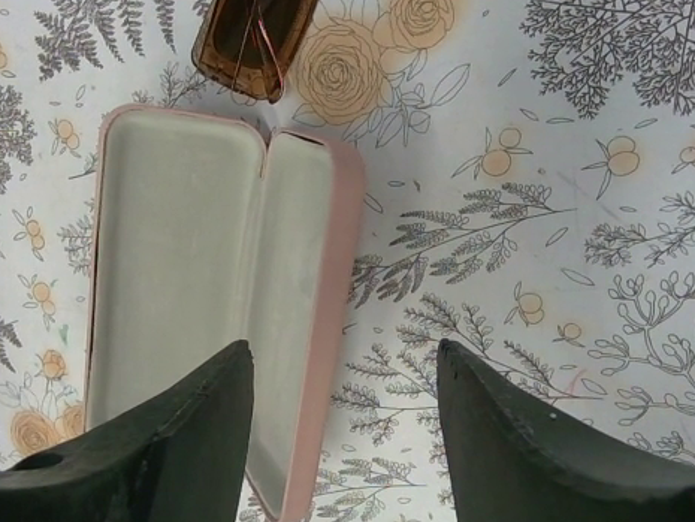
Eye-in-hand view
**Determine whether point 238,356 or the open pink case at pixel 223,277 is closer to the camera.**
point 238,356

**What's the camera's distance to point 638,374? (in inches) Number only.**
9.3

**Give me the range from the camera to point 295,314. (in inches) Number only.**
10.9

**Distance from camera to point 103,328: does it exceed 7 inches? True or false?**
True

